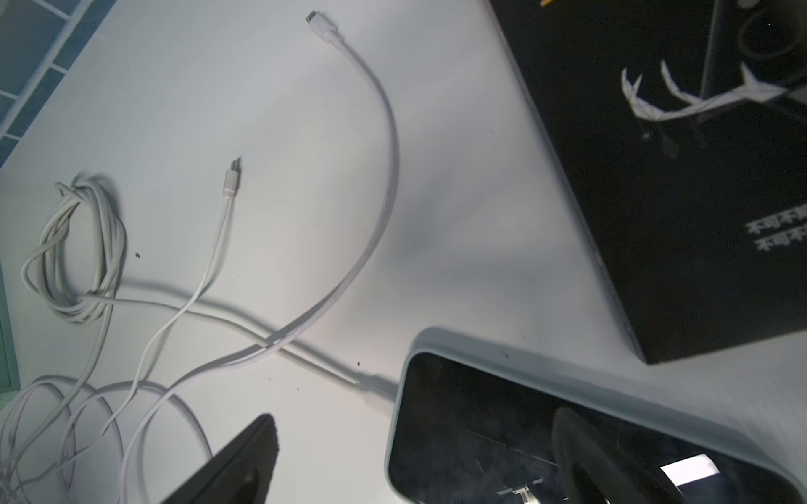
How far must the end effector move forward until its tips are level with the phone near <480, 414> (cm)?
3.0 centimeters.
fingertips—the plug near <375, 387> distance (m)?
0.073 meters.
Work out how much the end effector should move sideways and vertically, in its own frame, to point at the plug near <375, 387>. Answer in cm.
1.9 centimeters to the left and 4.7 centimeters down.
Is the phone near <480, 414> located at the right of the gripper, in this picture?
Yes.
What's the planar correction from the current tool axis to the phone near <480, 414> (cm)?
3.5 centimeters to the right and 3.7 centimeters down.
